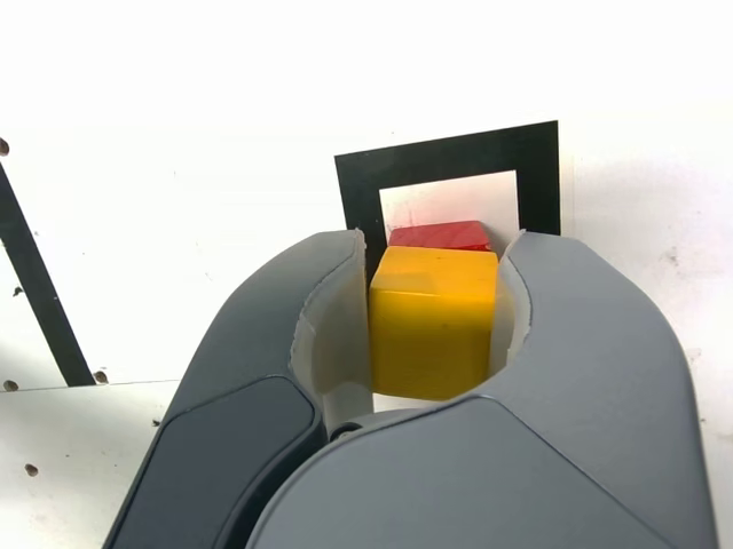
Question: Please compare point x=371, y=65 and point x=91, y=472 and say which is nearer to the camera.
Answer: Point x=371, y=65

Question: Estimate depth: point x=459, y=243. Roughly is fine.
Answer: Approx. 18 cm

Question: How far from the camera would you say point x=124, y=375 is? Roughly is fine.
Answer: Approx. 26 cm

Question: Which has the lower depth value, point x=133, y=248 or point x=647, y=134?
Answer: Point x=647, y=134

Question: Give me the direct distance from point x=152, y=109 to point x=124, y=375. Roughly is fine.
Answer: Approx. 15 cm

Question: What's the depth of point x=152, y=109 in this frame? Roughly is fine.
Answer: Approx. 21 cm

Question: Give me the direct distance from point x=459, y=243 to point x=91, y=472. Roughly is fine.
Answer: Approx. 29 cm

